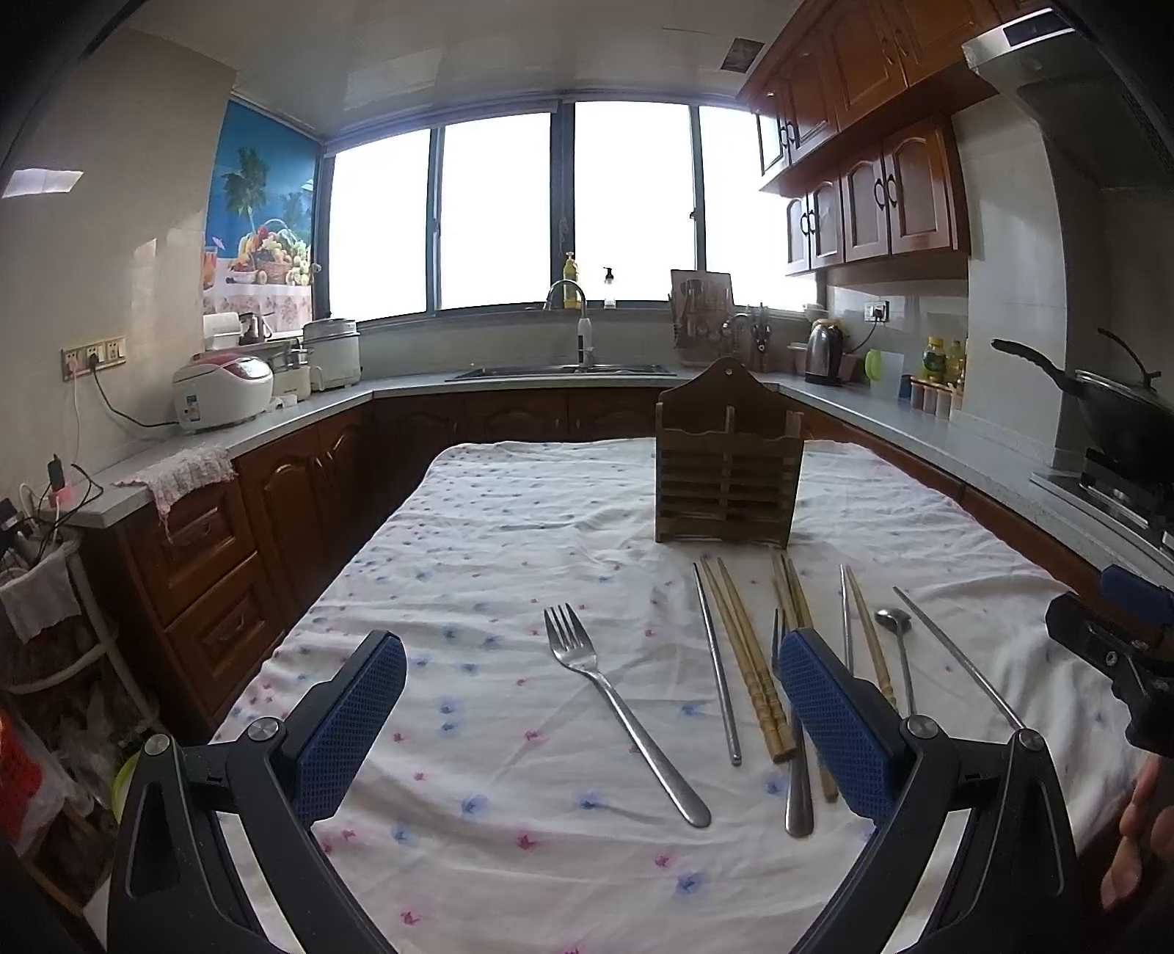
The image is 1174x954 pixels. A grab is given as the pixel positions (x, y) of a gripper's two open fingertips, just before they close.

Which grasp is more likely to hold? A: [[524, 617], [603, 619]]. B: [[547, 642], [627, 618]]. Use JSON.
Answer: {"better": "A", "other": "slips"}

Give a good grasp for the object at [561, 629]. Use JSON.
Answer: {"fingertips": [[517, 637], [605, 615]]}

